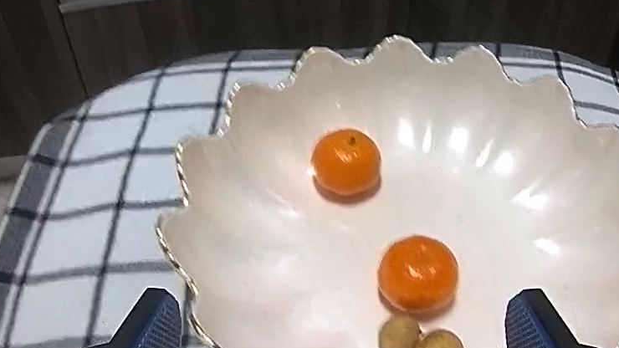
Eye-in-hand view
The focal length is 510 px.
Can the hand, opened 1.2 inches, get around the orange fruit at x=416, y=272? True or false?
false

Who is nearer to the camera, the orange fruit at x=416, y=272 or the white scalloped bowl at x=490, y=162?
the orange fruit

